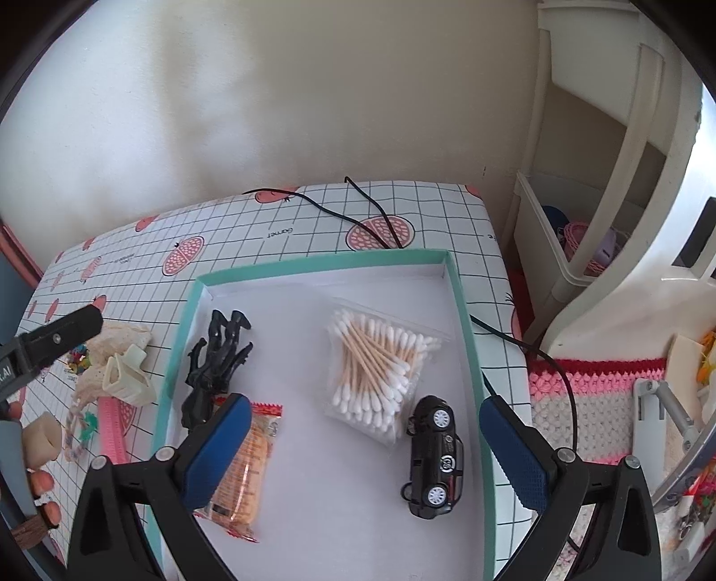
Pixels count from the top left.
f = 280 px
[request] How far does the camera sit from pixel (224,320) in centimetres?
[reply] about 21.1cm
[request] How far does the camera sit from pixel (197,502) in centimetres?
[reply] about 5.4cm
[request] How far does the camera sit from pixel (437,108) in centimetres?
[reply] about 26.1cm
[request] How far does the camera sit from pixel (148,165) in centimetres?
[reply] about 36.0cm
